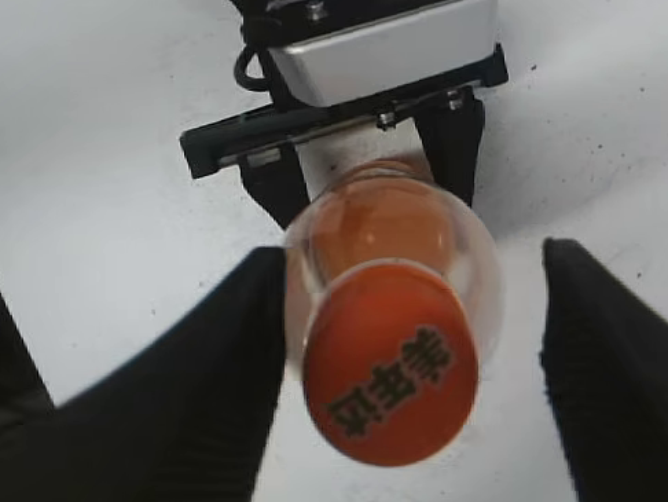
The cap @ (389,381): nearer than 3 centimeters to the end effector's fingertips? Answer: Yes.
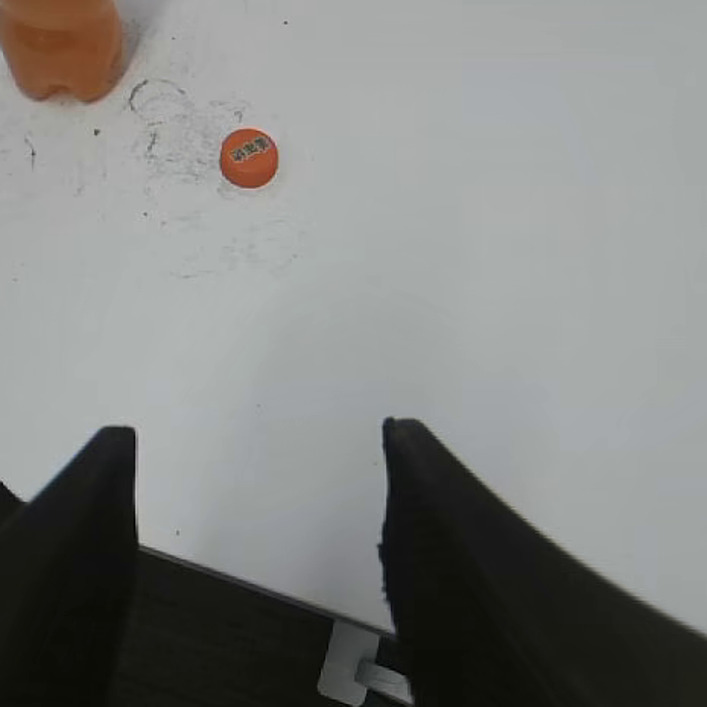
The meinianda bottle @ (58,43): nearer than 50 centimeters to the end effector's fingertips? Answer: Yes.
